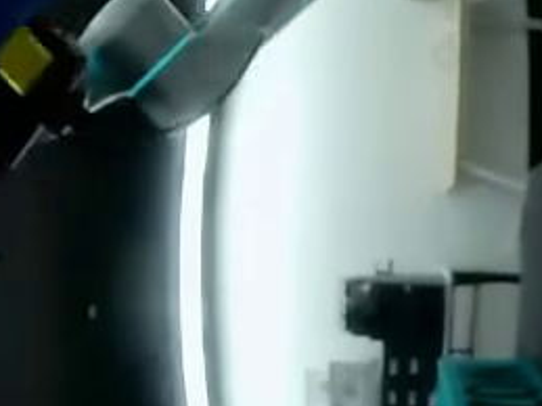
Taking the surface at column 430, row 312 as the reference, how far behind it is the surface at column 304, row 354 in depth, in meters?
0.60 meters
Taking the surface at column 436, row 321 as the reference, how far behind it is the surface at column 222, row 279 in depth, in meters?
0.85 meters
What's the distance from my viewpoint to the surface at column 494, row 149, in meters?
2.83 meters
Work out how far the surface at column 312, row 19 is from the camera's viewpoint. I need it in meters.
3.25 meters
Tell me the distance from the viewpoint to the surface at column 164, row 304. I need it in meters.
3.17 meters
